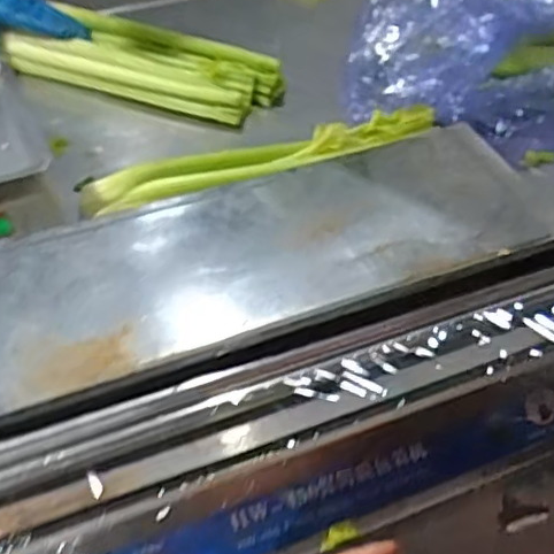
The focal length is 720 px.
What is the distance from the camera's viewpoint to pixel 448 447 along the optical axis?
1.548 feet

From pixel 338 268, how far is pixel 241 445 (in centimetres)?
17.1

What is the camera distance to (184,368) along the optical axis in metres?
0.455

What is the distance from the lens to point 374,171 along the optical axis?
60.1cm

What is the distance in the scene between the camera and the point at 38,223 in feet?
2.396

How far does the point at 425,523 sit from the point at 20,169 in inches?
19.82

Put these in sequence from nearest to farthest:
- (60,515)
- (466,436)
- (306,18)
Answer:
(60,515) → (466,436) → (306,18)

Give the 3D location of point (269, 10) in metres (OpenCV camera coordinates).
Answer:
(-0.011, -0.435, 1.234)

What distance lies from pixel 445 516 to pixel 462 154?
31.5cm

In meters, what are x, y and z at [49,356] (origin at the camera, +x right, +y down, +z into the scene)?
(-0.148, 0.053, 0.470)

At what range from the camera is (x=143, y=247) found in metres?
0.541

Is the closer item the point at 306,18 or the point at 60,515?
the point at 60,515

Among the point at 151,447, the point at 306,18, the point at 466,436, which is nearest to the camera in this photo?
the point at 151,447

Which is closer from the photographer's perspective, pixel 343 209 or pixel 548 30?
pixel 343 209

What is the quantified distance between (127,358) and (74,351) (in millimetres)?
34

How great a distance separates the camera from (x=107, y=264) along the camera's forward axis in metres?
0.533

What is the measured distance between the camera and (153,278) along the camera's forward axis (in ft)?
1.714

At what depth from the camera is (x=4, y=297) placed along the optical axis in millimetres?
509

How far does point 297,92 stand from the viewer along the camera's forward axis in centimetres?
137.1

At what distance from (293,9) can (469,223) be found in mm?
743

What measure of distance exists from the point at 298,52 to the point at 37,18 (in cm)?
44.1

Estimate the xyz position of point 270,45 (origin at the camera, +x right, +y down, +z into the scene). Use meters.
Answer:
(-0.010, -0.397, 1.289)

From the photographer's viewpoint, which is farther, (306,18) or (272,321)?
(306,18)
